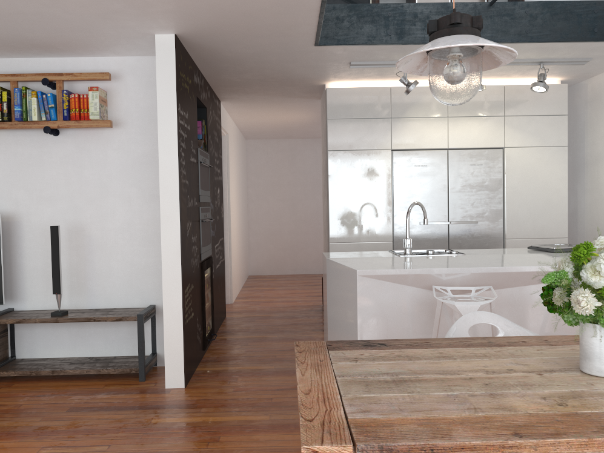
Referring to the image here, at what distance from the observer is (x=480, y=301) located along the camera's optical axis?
10.5 ft

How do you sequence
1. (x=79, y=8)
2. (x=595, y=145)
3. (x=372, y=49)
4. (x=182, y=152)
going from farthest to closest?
(x=595, y=145) → (x=372, y=49) → (x=182, y=152) → (x=79, y=8)

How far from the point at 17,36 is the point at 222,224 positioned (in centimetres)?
292

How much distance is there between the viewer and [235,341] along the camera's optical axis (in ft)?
16.8

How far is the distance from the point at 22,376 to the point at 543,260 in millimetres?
3954

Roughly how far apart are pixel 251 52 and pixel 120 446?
9.65 ft

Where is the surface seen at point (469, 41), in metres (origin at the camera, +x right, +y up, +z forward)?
(0.48, 0.53, 1.55)

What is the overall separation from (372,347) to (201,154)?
305 centimetres

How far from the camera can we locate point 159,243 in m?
4.34

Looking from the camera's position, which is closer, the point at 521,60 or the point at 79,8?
the point at 79,8

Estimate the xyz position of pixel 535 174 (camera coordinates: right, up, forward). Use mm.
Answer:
(2332, 517, 5368)

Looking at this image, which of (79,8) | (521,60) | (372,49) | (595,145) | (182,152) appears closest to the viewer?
(79,8)

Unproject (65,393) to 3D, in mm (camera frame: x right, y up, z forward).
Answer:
(-1670, -1177, 3785)

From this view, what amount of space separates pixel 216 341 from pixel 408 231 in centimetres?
226

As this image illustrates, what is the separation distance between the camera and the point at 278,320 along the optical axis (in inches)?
239

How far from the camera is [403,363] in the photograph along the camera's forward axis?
189cm

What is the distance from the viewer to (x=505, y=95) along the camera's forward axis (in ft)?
17.5

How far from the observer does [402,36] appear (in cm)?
407

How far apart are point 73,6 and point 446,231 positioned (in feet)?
12.5

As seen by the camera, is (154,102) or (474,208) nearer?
(154,102)

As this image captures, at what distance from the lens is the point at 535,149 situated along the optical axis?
536cm

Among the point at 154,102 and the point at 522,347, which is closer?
the point at 522,347

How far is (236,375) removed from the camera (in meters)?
4.10
